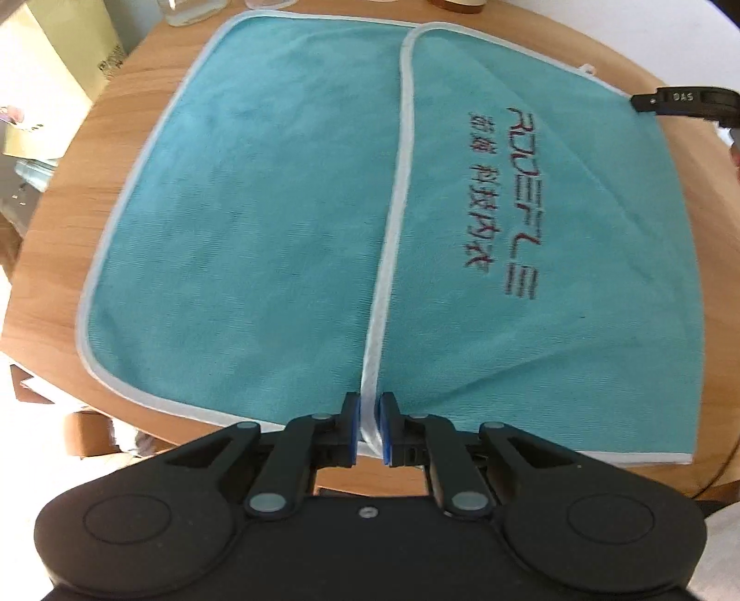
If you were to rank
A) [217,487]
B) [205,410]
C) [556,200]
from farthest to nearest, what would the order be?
[556,200]
[205,410]
[217,487]

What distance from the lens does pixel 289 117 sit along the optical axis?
0.672 feet

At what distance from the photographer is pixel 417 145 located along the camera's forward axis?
7.79 inches

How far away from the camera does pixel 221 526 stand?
0.157 ft

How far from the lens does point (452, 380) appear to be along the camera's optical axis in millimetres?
166

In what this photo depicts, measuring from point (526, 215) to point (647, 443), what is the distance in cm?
17.4

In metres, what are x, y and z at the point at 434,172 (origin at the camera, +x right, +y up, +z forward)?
(0.039, 0.081, 0.193)

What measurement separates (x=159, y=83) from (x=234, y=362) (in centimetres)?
27.6

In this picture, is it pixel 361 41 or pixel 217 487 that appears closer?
pixel 217 487

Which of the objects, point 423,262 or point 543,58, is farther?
point 543,58

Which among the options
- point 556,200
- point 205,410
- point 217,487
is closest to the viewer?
point 217,487

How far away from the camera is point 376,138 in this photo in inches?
7.89

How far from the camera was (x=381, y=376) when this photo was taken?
16.5 cm

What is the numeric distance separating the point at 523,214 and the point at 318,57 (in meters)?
0.197

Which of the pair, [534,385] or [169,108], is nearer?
[534,385]

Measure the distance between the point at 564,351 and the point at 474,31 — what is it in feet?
0.896

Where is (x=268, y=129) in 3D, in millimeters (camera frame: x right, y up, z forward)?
(-68, 120, 202)

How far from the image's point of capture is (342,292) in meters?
0.178

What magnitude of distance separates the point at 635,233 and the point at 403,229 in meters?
0.178

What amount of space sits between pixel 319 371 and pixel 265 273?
0.059 meters

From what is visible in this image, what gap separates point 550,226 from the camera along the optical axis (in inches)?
7.39

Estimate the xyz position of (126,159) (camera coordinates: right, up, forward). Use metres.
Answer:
(-0.194, 0.119, 0.207)

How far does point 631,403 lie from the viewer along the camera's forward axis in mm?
166
